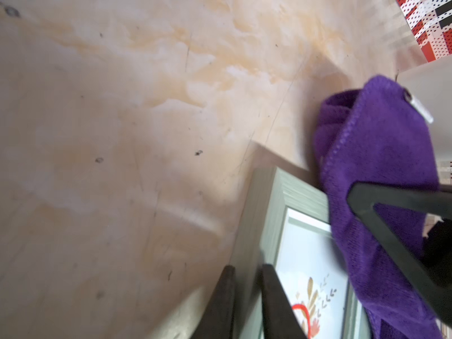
Which way the red squiggle seen at column 299, row 306 moves to reach the purple cloth seen at column 372, row 137, left or right in the image: right.
Along the image's vertical axis, the red squiggle seen at column 299, row 306 is displaced from the purple cloth seen at column 372, row 137 in this direction: down.
